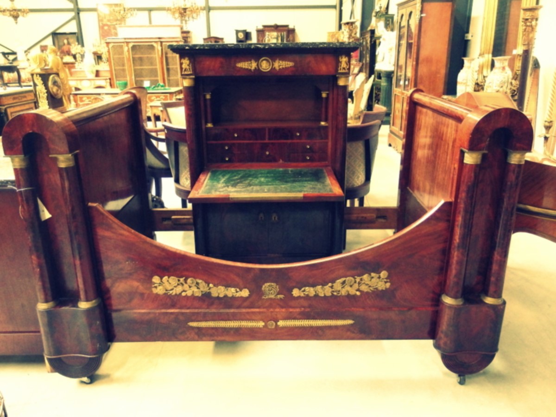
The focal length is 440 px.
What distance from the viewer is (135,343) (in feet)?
6.18

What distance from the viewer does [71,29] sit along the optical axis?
12.6 metres

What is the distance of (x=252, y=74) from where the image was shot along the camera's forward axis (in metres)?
2.10

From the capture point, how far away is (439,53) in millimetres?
4902

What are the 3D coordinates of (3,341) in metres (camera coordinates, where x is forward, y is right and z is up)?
(1.63, -1.01, -0.49)

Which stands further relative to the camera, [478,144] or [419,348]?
[419,348]

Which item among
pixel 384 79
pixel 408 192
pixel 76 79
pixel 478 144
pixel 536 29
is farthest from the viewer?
pixel 76 79

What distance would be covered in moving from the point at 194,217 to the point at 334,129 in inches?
33.5

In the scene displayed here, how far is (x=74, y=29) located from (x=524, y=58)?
1280 cm

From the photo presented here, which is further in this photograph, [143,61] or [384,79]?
[143,61]

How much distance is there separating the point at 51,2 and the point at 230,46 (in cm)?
1320

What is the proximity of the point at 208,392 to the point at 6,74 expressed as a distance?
9.89 m

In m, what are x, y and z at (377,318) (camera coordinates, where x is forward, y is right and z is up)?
(1.53, 0.35, -0.38)

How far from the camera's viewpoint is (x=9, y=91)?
6730mm

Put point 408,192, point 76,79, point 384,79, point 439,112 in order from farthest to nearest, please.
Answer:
point 76,79
point 384,79
point 408,192
point 439,112

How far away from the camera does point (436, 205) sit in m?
1.57

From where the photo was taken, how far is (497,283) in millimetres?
1428

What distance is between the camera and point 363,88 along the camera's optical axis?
154 inches

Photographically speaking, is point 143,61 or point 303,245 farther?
point 143,61

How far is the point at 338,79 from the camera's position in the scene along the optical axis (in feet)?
6.95

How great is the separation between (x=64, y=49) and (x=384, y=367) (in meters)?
13.6

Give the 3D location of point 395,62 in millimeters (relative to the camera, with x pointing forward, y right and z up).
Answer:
(5938, 1592, 1968)

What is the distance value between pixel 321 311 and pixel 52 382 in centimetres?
103
